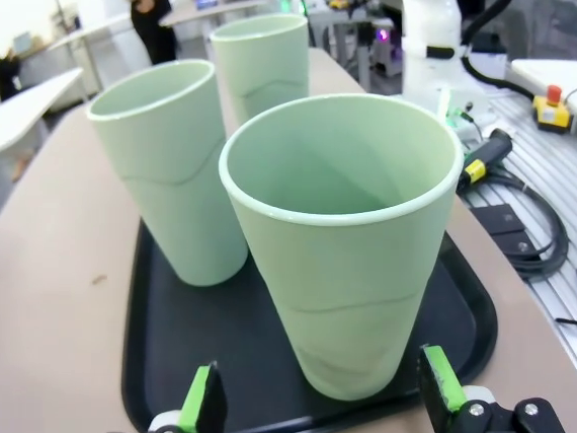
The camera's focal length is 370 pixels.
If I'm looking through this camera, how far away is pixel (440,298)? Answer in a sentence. That's 0.253m.
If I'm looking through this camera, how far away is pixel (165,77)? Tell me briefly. Maybe 0.245m.
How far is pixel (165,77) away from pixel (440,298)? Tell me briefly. Approximately 0.259m.
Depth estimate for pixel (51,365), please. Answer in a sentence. That's 0.248m.
